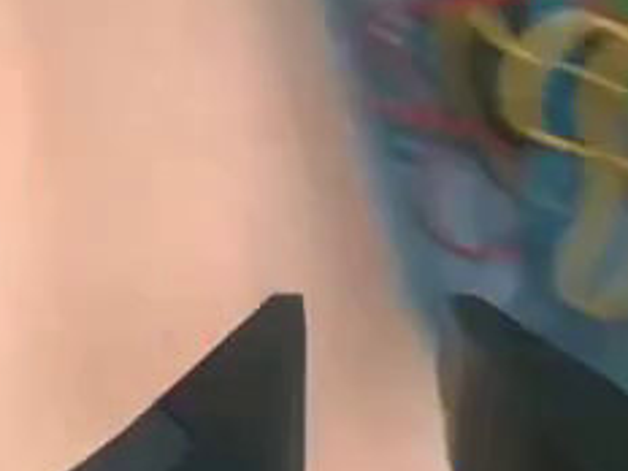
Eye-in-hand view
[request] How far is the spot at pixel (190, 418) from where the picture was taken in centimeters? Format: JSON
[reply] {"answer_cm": 7.2}
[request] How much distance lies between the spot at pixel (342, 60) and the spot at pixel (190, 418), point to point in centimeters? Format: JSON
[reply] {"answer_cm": 17.8}
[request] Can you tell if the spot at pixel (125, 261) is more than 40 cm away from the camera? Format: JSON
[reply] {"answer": false}
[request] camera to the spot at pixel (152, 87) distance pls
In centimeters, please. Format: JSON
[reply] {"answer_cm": 23.5}
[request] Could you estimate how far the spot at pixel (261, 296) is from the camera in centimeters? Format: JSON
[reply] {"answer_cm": 23.1}
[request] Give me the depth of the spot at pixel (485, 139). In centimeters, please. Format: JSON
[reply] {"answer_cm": 22.9}
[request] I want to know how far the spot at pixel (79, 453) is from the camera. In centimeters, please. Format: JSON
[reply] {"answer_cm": 22.3}
